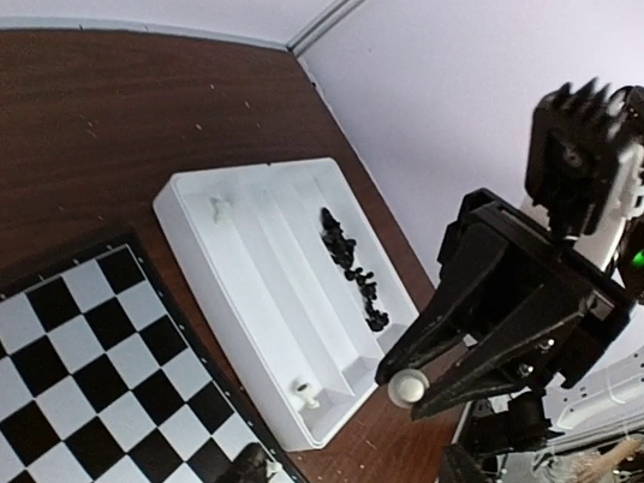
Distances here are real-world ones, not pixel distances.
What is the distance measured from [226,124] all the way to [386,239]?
1.042ft

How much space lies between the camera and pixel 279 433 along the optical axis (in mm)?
329

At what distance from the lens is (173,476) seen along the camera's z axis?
239mm

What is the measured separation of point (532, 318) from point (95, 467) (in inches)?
10.37

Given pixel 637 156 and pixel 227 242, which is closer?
pixel 637 156

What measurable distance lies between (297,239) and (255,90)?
247 millimetres

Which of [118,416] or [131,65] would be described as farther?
[131,65]

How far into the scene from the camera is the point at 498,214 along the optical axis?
0.578 feet

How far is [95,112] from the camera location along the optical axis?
34.5cm

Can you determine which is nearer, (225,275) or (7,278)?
(7,278)

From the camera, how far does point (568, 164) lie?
118 millimetres

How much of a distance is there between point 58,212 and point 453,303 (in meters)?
0.298

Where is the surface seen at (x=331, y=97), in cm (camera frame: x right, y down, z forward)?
(1.6, -28.9, 78.0)

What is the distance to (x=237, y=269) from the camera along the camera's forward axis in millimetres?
392

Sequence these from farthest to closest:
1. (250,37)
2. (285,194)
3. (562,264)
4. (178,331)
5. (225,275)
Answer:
(250,37) > (285,194) > (225,275) > (178,331) > (562,264)

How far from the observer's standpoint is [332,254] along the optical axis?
516 millimetres

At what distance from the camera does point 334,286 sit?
489 millimetres

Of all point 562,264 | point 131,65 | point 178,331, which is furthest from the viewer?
point 131,65

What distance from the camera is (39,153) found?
0.283 m

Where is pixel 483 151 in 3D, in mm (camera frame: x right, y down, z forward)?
(280, -158, 655)

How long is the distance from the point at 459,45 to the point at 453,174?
0.776 feet

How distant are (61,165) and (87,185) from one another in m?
0.030

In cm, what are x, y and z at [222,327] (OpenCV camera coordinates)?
(-8.5, 7.2, 33.2)
